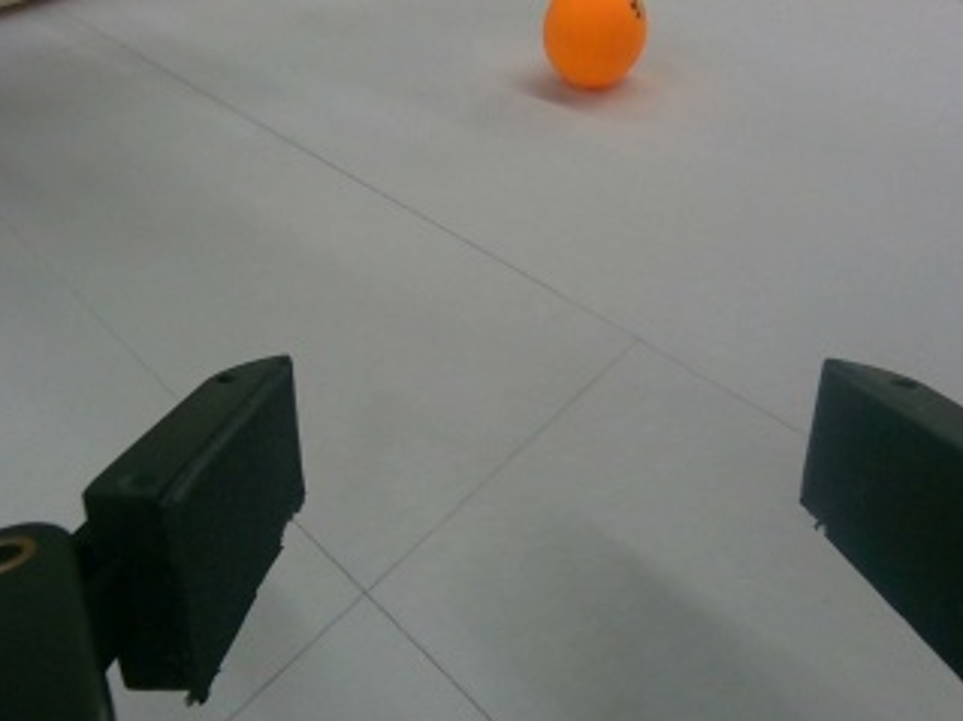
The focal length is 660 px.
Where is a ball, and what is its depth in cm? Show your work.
Location: (593, 40)
Opposite edges: (544, 46), (644, 46)
Size in pixels = 644 - 544 = 100 px
Physical size ~ 3.8 cm
Distance from the camera = focal length * physical size / size in pixels = 660 * 3.8 / 100 = 25.1 cm
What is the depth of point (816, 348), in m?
0.171
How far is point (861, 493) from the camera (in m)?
0.082
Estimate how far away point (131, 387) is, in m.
0.166
